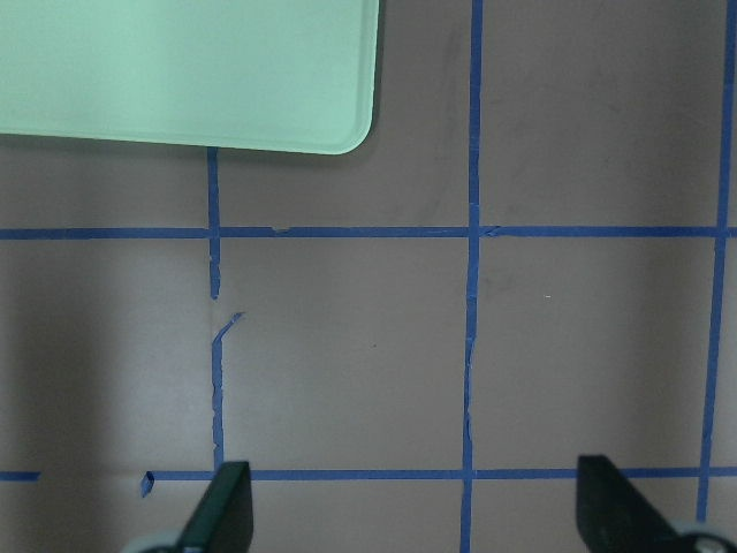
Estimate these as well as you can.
I need to move sideways to line up with the mint-green tray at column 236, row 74, and the move is 5.3 in left.
The camera sees the mint-green tray at a depth of 18.6 in.
